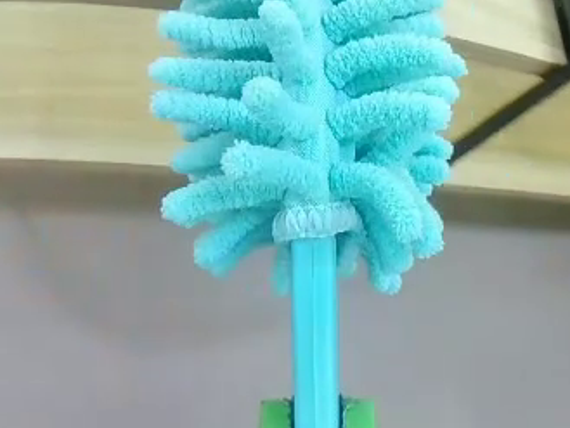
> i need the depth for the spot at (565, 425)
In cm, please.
It's roughly 60.2 cm from the lens.
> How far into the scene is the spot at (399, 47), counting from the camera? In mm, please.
Maybe 121 mm.
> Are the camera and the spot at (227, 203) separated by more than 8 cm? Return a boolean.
True
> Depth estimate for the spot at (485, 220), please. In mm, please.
About 639 mm.
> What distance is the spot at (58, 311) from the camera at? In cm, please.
About 49.6 cm from the camera.
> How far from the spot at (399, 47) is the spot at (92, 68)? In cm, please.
Approximately 31.7 cm.
